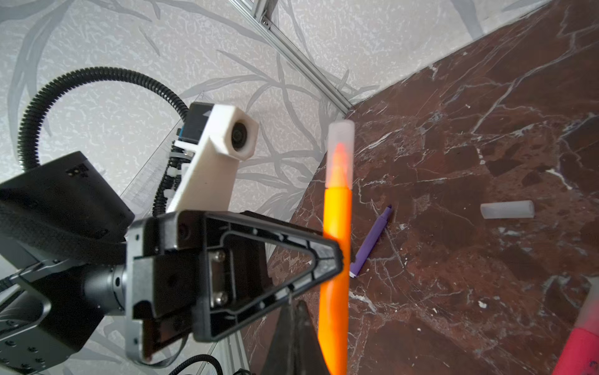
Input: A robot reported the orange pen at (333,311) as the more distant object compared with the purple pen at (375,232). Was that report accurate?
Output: No
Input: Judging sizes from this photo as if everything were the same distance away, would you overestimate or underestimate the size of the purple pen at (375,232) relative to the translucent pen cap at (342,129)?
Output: Underestimate
